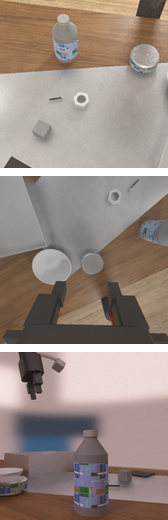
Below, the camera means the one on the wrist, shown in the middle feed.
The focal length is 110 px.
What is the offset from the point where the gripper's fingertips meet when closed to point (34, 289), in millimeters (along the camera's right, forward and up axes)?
(-209, 329, -94)

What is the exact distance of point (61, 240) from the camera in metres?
0.398

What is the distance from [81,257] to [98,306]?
1029 millimetres

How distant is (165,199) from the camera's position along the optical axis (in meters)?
0.362

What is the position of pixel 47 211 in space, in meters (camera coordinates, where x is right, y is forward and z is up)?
(-0.118, 0.365, 0.158)

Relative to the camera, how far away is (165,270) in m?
1.148

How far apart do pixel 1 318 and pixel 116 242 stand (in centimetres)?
60.2

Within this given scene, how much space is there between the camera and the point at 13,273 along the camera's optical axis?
1.434ft

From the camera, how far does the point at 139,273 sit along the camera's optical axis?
0.453 m

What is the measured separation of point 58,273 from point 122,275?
0.259 m

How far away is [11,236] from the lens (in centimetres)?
38.6

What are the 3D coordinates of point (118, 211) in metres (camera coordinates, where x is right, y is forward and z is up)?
(0.117, 0.370, 0.164)

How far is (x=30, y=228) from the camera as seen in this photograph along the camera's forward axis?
379 millimetres

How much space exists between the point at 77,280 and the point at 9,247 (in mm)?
277

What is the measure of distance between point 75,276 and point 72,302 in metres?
0.130

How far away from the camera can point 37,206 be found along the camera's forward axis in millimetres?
313

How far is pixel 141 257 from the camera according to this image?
16.94 inches

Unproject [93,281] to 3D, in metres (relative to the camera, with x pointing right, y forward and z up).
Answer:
(0.041, 0.459, -0.088)

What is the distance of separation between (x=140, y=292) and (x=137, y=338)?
1.355 m
